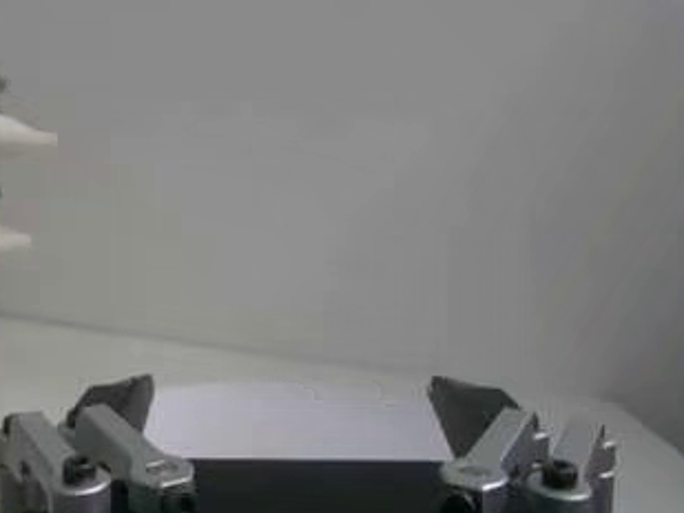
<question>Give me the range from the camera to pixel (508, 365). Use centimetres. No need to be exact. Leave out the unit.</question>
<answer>75</answer>
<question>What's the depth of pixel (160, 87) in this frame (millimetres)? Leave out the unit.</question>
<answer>685</answer>
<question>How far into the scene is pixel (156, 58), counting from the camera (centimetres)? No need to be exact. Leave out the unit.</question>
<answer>68</answer>
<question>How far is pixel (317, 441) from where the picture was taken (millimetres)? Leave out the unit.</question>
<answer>510</answer>
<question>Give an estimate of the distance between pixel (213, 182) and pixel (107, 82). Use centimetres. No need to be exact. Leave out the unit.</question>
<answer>14</answer>
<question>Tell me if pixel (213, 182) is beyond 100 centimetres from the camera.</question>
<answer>Nope</answer>
